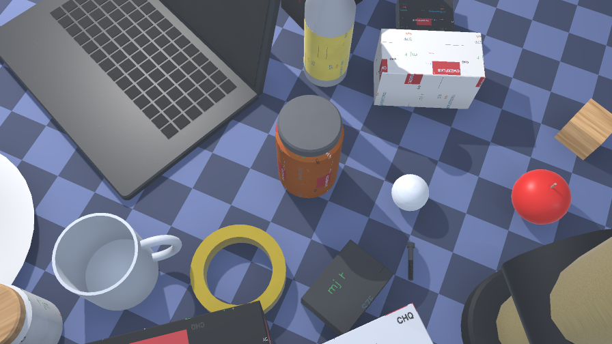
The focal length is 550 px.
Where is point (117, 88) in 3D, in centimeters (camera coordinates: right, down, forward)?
(-24.3, -10.8, 71.3)

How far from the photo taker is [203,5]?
2.266ft

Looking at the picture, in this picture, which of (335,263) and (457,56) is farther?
(457,56)

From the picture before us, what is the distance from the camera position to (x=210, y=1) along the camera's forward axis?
0.675 m

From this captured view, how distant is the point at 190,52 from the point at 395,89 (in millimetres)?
275

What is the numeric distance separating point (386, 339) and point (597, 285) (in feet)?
0.741

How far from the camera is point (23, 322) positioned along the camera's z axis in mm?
521

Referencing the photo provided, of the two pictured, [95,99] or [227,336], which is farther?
[95,99]

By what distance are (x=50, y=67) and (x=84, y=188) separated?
179 mm

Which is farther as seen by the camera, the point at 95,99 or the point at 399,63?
the point at 95,99

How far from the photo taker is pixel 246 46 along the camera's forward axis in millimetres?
670

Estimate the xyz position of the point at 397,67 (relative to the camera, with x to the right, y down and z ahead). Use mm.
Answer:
(109, -123, 656)

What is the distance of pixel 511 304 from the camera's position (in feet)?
1.811

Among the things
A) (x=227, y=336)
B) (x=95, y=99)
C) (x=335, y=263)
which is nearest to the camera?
(x=227, y=336)

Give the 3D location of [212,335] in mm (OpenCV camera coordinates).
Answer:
(-76, 132, 446)

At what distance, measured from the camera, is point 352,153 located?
27.32 inches

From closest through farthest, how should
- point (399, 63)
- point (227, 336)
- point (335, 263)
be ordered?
point (227, 336) → point (335, 263) → point (399, 63)

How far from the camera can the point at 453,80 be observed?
2.170ft

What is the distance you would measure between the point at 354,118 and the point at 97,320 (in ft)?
1.274

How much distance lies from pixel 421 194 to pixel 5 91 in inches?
21.58

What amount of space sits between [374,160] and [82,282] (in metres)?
0.368

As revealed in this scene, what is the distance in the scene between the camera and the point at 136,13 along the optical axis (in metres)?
0.759

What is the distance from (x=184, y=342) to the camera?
44.3 centimetres
